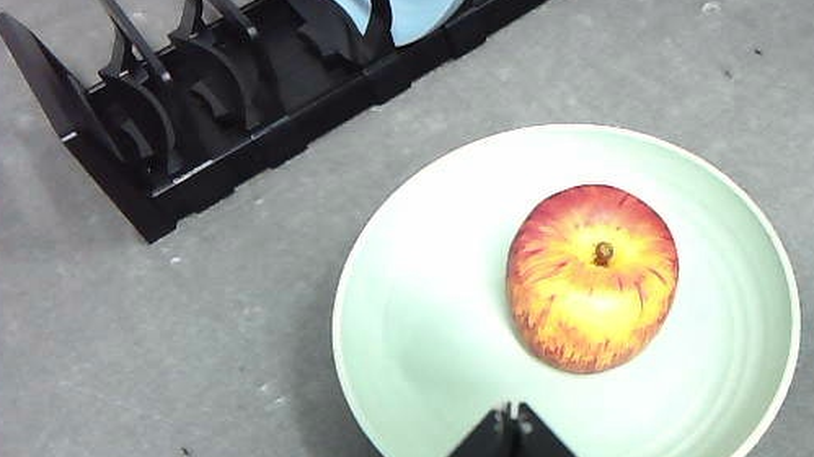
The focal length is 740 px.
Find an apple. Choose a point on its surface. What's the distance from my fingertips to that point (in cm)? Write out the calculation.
Where the fingertips would meet: at (511, 428), depth ≈ 13.3 cm
Apple: at (591, 261), depth ≈ 30.6 cm
Ahead = object depth - fingertip depth = 30.6 - 13.3 = 17.3 cm
Right of the fingertips ≈ 3.3 cm
Down from the fingertips ≈ -3.4 cm
Total distance = sqrt(ahead^2 + right^2 + down^2) = sqrt(17.3^2 + 3.3^2 + (-3.4)^2) = 17.9 cm
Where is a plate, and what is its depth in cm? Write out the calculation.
Pixel: (428, 351)
Edges: (340, 281), (798, 343)
Apparent size = sqrt((798 - 340)^2 + (343 - 281)^2) = 462 px
Real size ≈ 20.0 cm
Depth = focal length * real size / apparent size = 740 * 20.0 / 462 = 32.0 cm
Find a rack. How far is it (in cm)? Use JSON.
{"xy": [181, 121], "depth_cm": 41.1}
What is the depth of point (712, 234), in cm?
34.4
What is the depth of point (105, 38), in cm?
49.6
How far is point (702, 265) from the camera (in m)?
0.339
